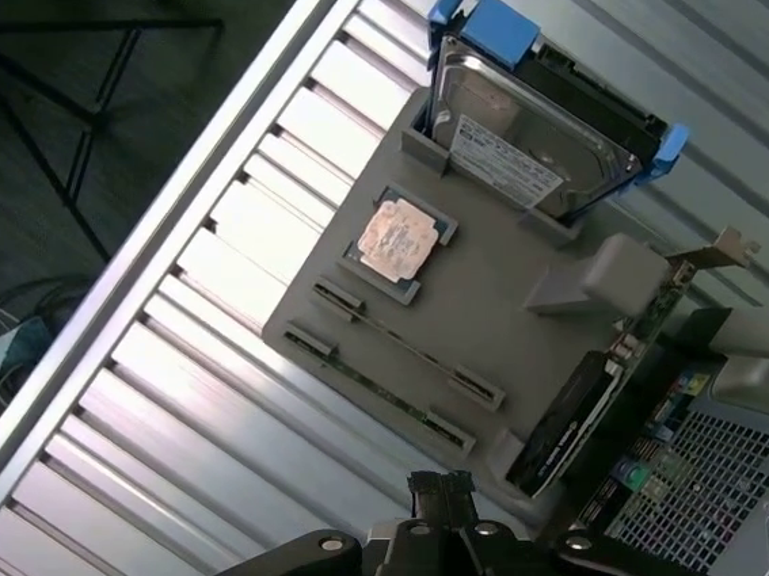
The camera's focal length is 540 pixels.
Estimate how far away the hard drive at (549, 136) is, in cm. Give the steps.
Actual span: about 10.0 cm
Edge pixels: (437, 64), (622, 183)
Apparent span = sqrt((622 - 437)^2 + (183 - 64)^2) = 220 px
Distance = focal length * actual span / apparent span = 540 * 10.0 / 220 = 24.5 cm
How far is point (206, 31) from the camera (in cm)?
119.5
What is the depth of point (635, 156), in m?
0.220
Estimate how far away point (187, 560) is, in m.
0.372
